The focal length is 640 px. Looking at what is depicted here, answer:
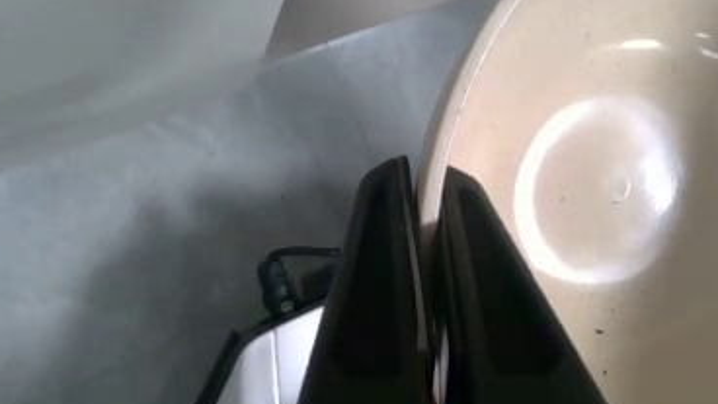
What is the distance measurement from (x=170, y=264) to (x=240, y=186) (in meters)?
0.115

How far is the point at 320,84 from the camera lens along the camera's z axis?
740mm

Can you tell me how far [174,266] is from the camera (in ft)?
2.300

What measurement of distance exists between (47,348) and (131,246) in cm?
13.4

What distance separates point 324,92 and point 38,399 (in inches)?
17.79

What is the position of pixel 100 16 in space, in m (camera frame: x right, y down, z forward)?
(-0.127, -0.091, 0.316)

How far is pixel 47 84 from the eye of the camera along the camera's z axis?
0.381 metres

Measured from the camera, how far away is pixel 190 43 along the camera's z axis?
0.421m

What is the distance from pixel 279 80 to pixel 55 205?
0.272m

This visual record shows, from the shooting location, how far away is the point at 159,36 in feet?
1.250

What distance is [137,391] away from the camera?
69.5 cm

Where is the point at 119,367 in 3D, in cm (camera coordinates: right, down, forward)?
(-25.8, 18.0, 68.6)

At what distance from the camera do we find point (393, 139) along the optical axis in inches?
30.37

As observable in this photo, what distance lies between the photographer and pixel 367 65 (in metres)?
0.755

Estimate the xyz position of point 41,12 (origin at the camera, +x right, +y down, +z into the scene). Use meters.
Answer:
(-0.140, -0.083, 0.284)

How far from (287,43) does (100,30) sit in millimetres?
296

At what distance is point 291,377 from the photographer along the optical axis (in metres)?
0.490

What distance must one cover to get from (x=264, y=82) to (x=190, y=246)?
20.1 cm
